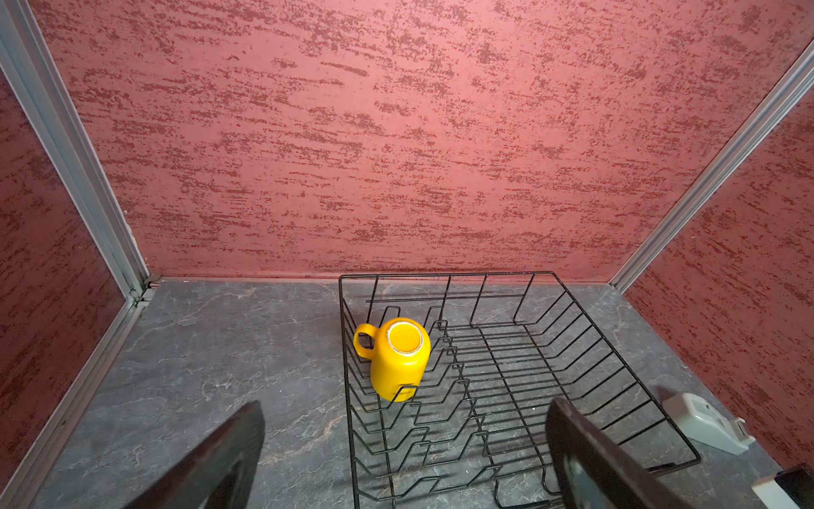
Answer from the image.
**Question:** Teleop here, how wide is the yellow mug so I can set the jaws in inches? No need to be exact.
**Answer:** 4

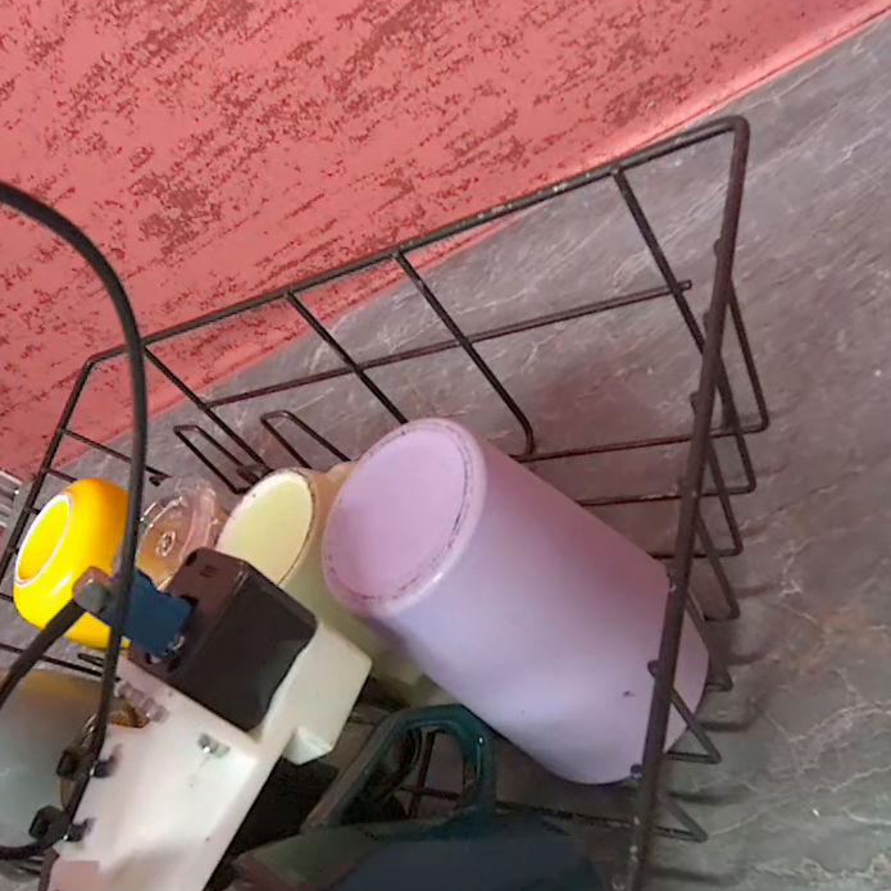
**Question:** Teleop here, how wide is the lilac tumbler so I can set the jaws in inches? No need to be exact.
**Answer:** 3

